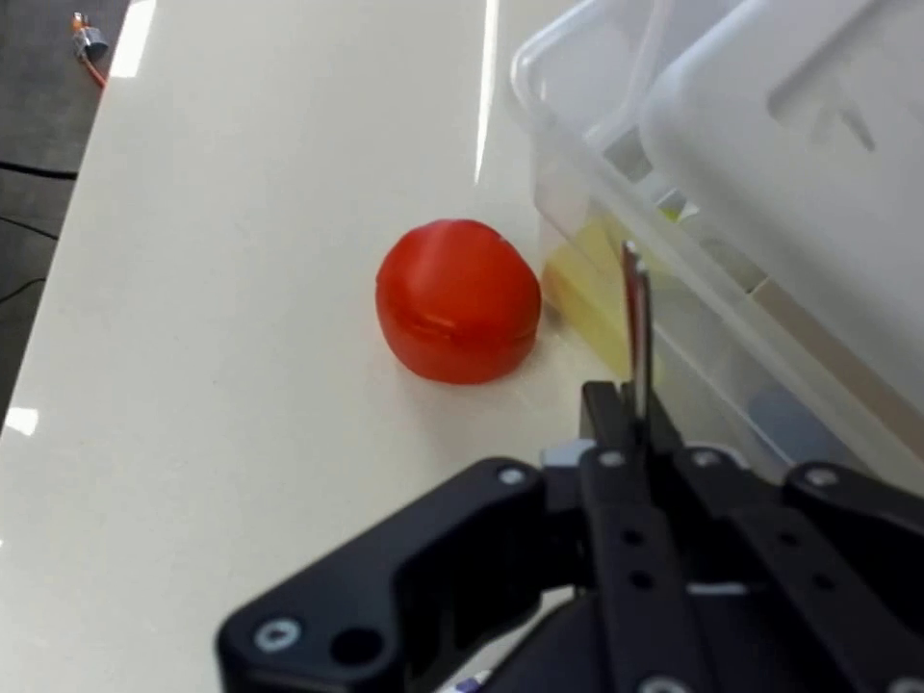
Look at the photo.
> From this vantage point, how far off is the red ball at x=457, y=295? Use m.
0.231 meters.
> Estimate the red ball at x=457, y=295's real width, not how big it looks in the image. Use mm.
56 millimeters.
